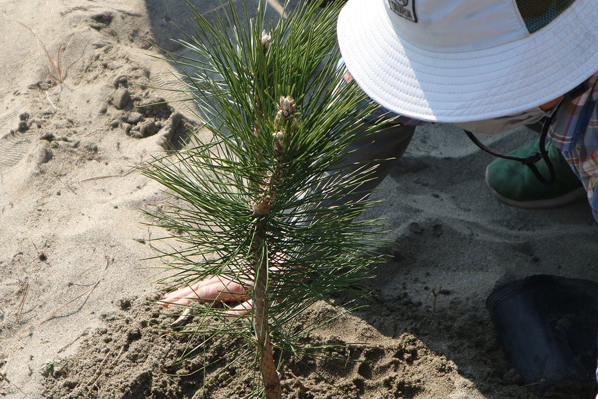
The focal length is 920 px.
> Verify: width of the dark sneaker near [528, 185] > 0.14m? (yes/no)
no
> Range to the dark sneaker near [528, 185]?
1.24m
